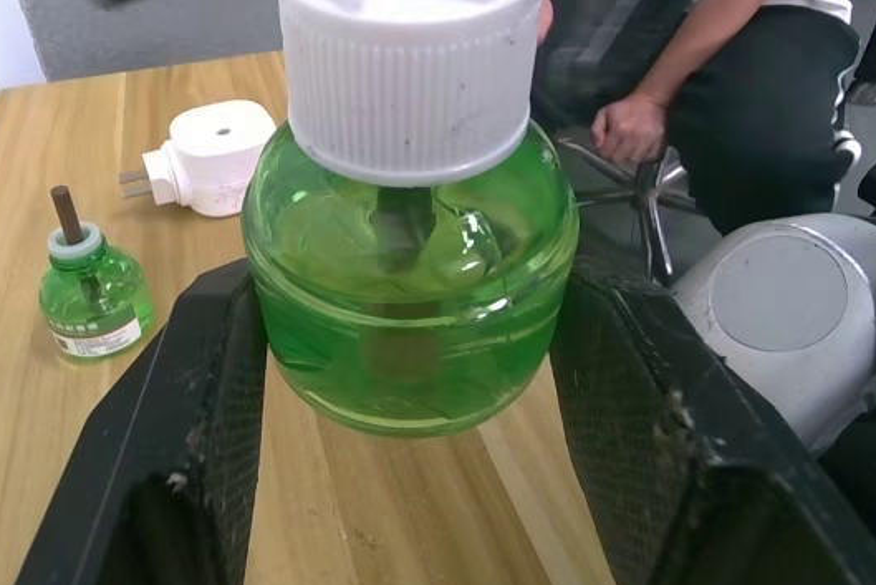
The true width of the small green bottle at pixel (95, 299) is 36 millimeters.
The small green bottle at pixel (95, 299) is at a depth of 263 millimeters.
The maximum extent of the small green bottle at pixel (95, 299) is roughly 74 millimeters.
